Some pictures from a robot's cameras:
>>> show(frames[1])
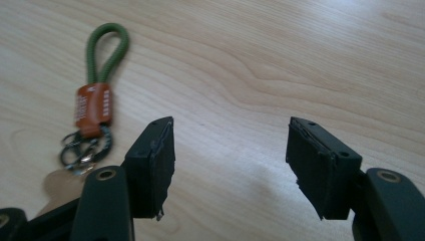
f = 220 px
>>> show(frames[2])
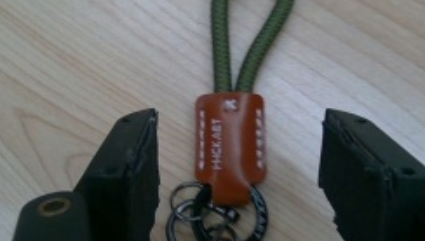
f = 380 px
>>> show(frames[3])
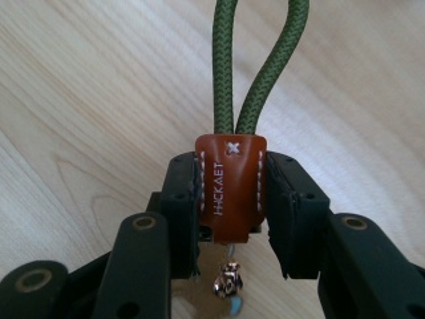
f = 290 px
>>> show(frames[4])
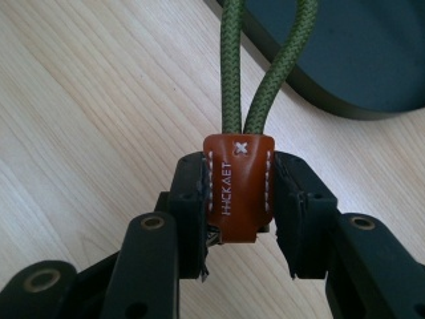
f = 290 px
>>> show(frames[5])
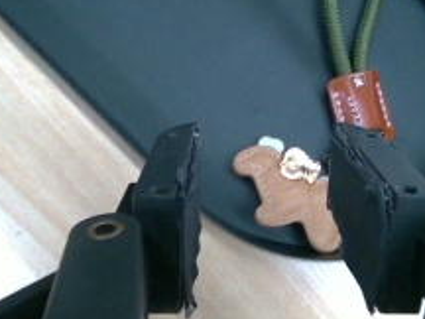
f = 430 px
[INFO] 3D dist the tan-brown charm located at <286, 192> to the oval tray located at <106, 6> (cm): 12
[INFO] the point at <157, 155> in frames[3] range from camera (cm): 15
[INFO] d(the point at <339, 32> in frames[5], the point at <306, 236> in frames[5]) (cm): 10
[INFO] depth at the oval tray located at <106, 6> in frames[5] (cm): 21
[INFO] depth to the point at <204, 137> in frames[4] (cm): 21
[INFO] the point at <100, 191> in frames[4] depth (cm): 20
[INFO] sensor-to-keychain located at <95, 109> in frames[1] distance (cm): 15
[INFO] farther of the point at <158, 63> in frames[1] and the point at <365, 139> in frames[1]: point at <158, 63> in frames[1]
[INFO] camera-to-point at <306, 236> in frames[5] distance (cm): 19
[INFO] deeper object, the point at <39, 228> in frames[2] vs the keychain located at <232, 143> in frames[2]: keychain located at <232, 143> in frames[2]
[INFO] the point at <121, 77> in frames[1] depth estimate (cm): 18
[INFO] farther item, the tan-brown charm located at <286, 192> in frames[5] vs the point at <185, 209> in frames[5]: tan-brown charm located at <286, 192> in frames[5]
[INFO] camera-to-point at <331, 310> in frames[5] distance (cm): 19
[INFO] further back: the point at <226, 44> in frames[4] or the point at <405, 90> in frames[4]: point at <405, 90> in frames[4]
